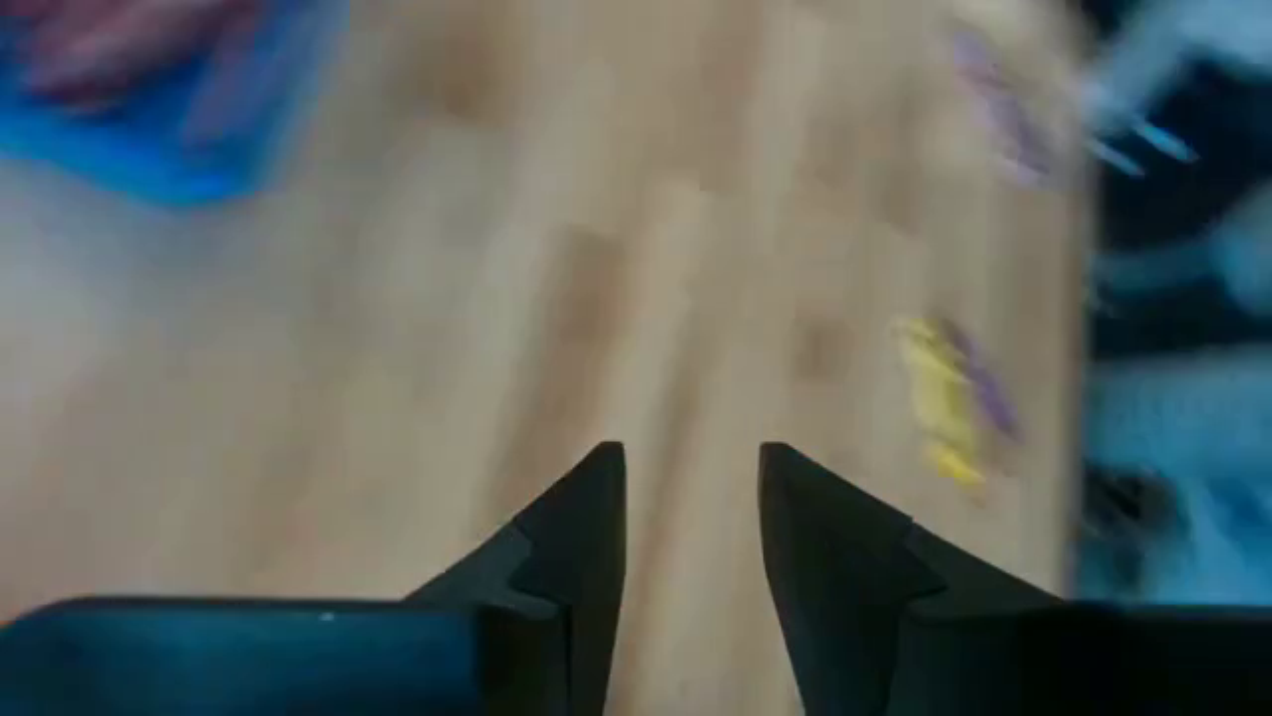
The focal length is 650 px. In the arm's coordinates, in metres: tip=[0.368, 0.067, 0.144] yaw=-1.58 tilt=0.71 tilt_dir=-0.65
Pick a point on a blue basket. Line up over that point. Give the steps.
Blue basket: pixel (122, 148)
Going straight down, the gripper lands at: (482, 484)
Error right in the image: about -0.122 m
Error up in the image: about 0.102 m
Image right, in the arm's axes = (cos(yaw), sin(yaw)) = (cos(-1.58), sin(-1.58)) = (-0.009, -1.000)
Image up, in the arm's axes = (-sin(yaw), cos(yaw)) = (1.000, -0.009)
Move = error right * image right + error up * image up = -0.122 * (-0.009, -1.000) + 0.102 * (1.000, -0.009) = (0.103, 0.121) m
New position = tip + move = (0.368, 0.067) + (0.103, 0.121) = (0.471, 0.188) m
Distance to move = sqrt(0.103^2 + 0.121^2) = 0.159 m
Lined up before moving (within 0.02 m)? 0.159 >= 0.02, so no
